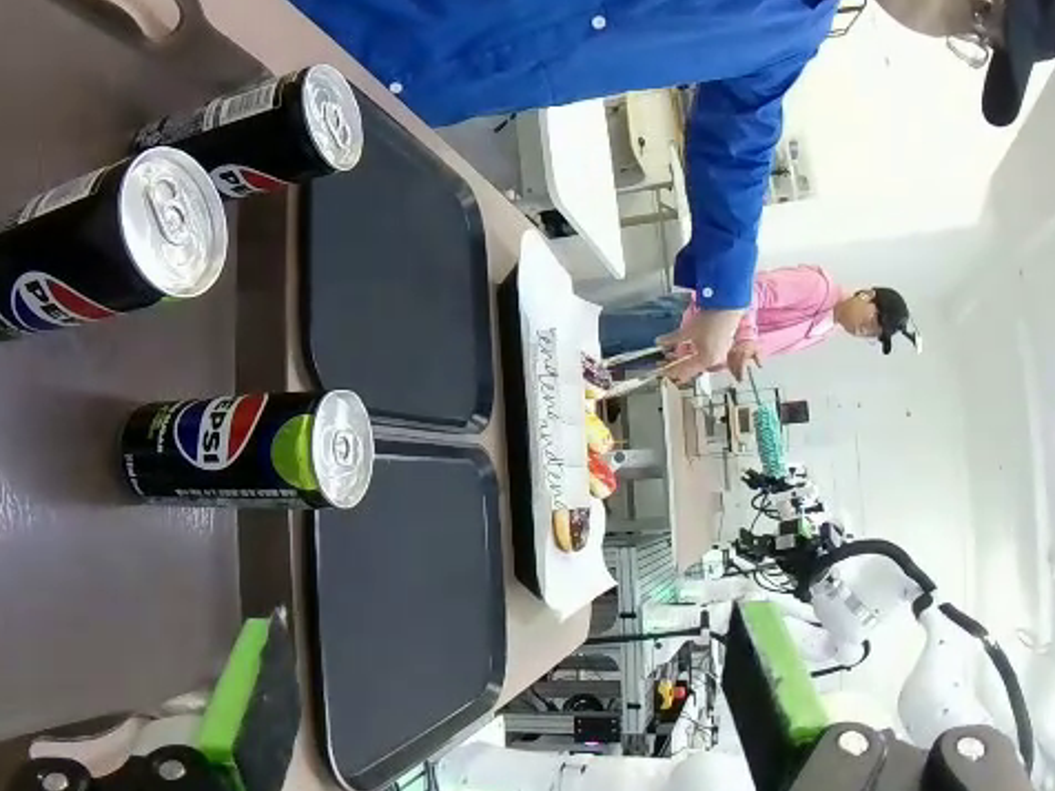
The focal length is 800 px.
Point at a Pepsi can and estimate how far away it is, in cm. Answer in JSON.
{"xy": [264, 448], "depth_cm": 31.7}
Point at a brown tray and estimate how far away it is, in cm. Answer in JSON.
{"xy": [3, 603], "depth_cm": 28.4}
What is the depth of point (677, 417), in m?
2.52
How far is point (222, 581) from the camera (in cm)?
42.1
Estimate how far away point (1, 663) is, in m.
0.28
